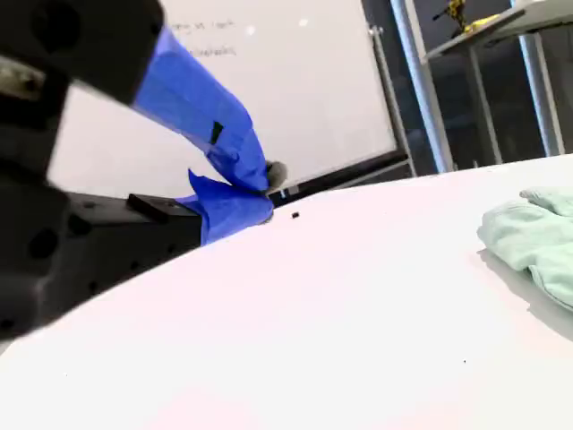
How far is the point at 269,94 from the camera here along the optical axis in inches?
34.45
